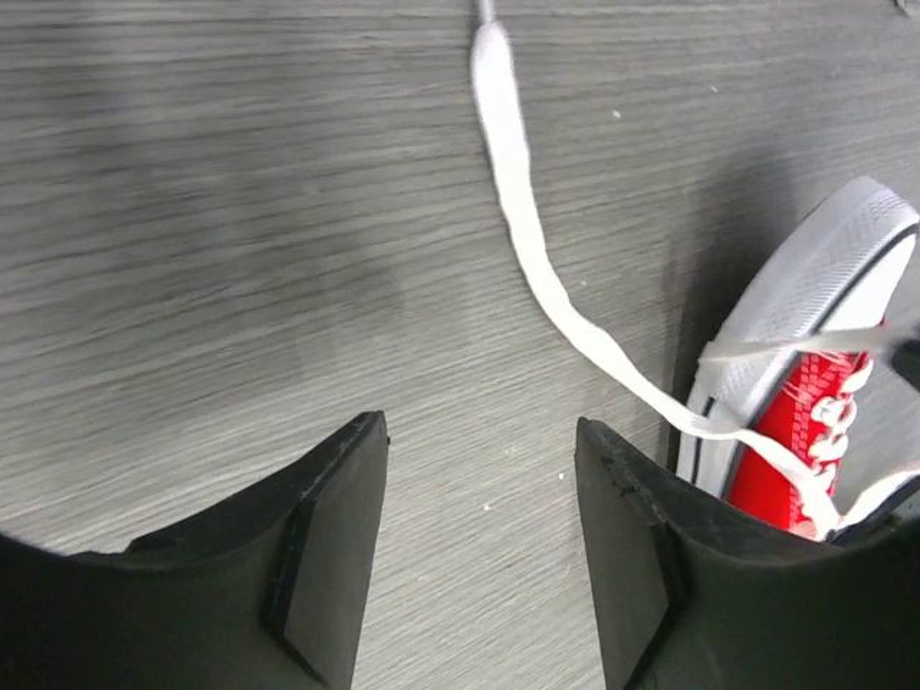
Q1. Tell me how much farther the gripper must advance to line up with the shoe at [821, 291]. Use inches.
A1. 2.4 inches

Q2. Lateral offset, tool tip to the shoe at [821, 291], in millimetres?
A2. 112 millimetres to the right

